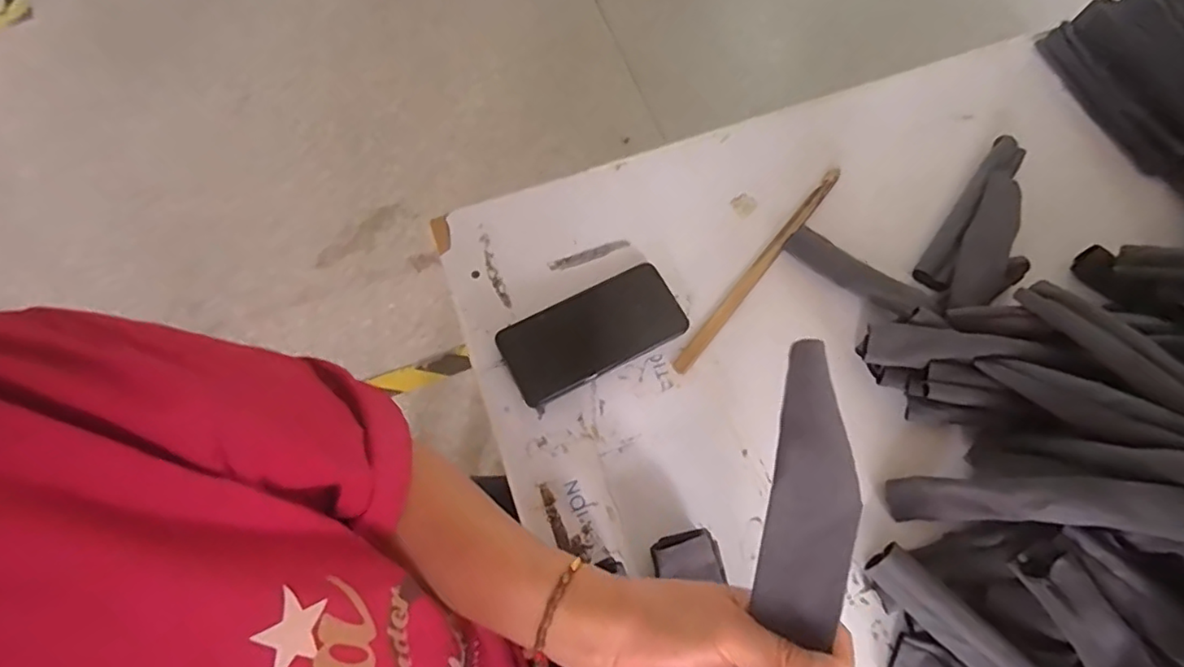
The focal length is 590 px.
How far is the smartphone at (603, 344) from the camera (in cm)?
54.6
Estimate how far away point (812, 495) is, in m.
0.307
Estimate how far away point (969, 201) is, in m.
0.568
